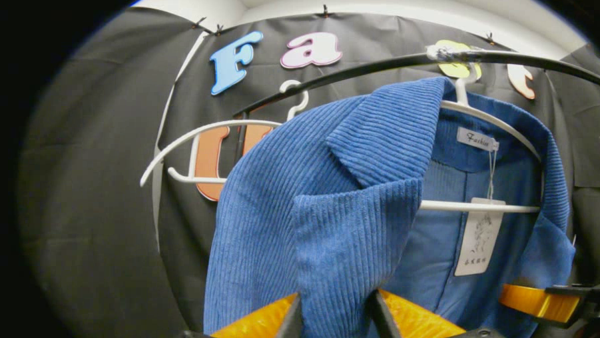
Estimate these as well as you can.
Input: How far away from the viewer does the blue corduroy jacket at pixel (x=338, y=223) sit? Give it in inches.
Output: About 4.3 in from the camera.
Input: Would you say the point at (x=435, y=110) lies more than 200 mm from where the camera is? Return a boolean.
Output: false
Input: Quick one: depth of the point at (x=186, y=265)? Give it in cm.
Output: About 66.4 cm.
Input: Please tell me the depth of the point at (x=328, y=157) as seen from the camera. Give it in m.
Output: Its depth is about 0.124 m.
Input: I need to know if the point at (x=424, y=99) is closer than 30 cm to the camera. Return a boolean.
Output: true
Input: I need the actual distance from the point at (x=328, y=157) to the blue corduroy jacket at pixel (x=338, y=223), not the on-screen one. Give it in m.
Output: approx 0.044 m
